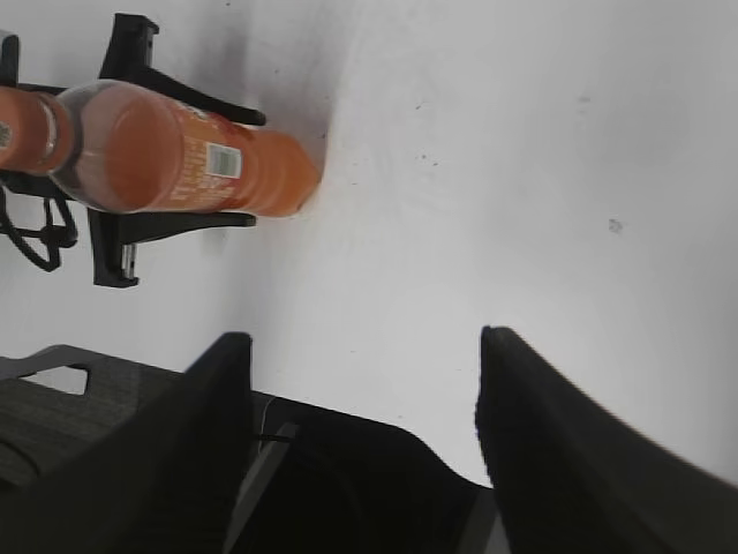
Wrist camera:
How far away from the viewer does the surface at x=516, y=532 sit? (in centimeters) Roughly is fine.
10 centimeters

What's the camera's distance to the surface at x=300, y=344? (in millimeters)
424 millimeters

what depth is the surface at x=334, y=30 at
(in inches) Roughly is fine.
16 inches

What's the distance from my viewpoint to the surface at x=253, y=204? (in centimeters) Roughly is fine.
34 centimeters

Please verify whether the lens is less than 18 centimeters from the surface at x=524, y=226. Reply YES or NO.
NO

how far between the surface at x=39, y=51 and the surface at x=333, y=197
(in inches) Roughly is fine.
12 inches

